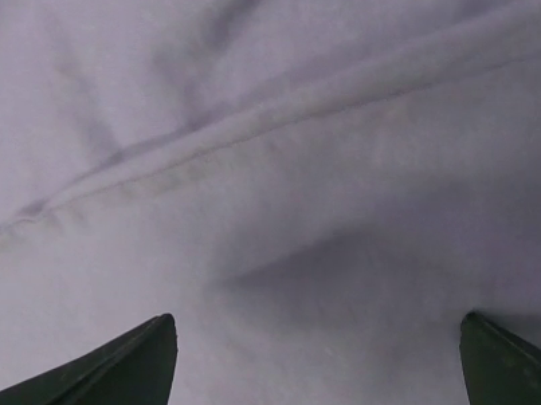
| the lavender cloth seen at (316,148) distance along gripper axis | 4 cm |
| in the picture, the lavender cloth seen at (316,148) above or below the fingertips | above |
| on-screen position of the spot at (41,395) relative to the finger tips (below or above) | below |
